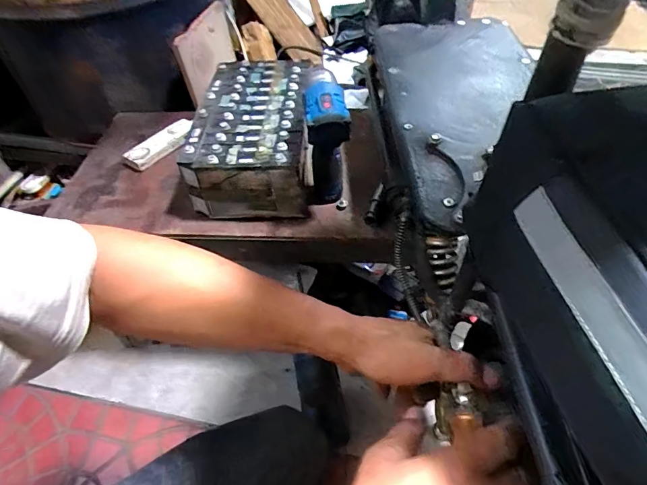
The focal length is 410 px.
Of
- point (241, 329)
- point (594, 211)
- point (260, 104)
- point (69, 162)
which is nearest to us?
point (594, 211)

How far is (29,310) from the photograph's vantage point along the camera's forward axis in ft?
0.94

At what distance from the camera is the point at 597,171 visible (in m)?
0.21

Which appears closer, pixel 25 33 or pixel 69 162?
pixel 25 33

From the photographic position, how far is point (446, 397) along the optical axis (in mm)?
380

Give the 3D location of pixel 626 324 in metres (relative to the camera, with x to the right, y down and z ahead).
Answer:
(0.128, 0.034, 0.174)

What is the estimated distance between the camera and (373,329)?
366 mm

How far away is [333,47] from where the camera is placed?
4.251 ft

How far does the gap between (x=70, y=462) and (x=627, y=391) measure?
3.097 ft

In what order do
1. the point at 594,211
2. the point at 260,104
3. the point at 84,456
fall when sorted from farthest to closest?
the point at 84,456, the point at 260,104, the point at 594,211

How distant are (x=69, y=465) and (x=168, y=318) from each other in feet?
2.17

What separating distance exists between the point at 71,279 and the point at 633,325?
0.35 meters

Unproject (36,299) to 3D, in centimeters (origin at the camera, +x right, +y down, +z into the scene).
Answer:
(-20.4, 4.0, 29.3)

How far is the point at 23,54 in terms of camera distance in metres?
0.92

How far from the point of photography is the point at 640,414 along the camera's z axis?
0.16m

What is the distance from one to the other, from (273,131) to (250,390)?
53.2 cm

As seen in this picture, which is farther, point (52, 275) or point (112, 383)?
point (112, 383)

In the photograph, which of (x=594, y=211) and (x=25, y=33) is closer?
(x=594, y=211)

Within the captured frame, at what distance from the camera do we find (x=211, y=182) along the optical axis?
58.9 cm

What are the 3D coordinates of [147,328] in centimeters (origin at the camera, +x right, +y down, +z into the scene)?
(-15.4, 7.5, 36.3)

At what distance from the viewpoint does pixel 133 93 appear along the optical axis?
3.014ft

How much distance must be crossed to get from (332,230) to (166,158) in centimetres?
33.7

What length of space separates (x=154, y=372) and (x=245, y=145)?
55.3 centimetres
